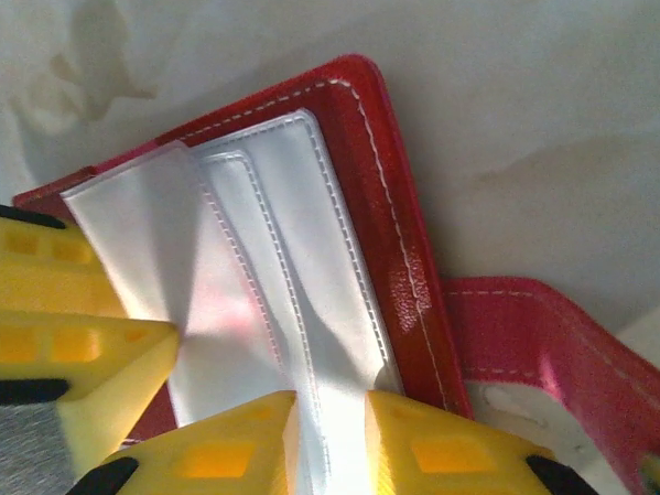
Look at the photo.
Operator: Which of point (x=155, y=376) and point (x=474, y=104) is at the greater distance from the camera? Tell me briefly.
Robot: My answer is point (x=155, y=376).
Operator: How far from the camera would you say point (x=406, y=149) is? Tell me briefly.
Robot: Estimated at 3.0 inches.
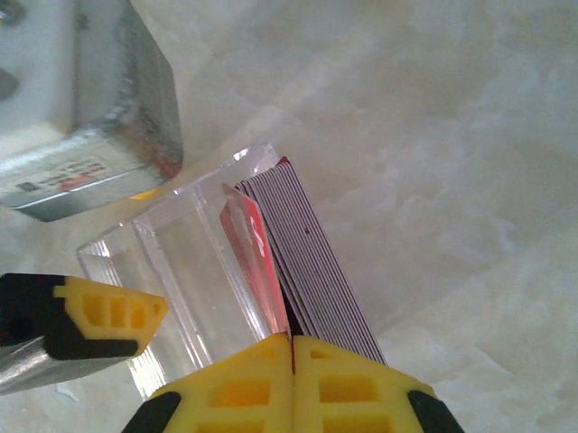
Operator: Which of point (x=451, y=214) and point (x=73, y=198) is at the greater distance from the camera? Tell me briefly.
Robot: My answer is point (x=451, y=214).
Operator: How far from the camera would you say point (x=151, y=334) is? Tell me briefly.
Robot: Estimated at 5.6 inches.
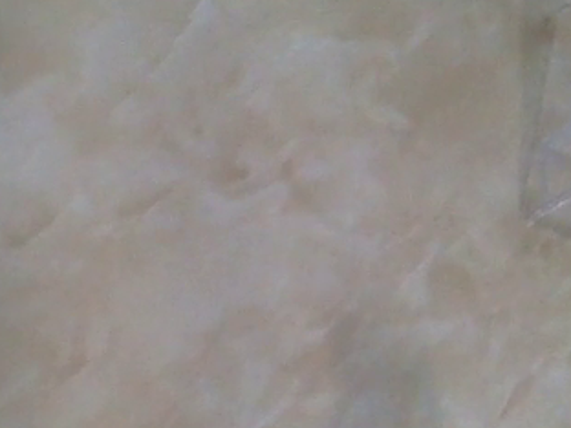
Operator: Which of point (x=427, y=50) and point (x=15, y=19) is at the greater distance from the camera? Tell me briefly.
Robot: My answer is point (x=427, y=50).
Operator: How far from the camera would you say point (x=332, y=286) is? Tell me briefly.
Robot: Estimated at 10.5 inches.
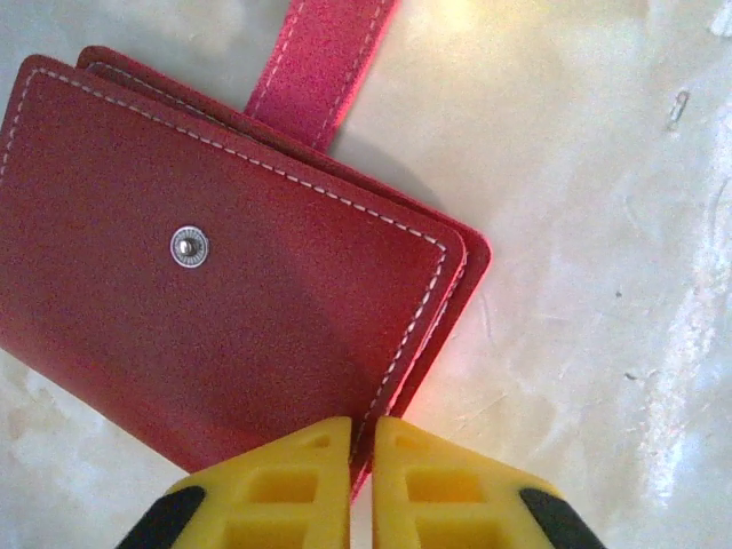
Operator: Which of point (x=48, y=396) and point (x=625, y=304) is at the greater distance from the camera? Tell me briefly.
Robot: My answer is point (x=48, y=396).
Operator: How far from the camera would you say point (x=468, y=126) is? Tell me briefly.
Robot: Estimated at 3.6 inches.
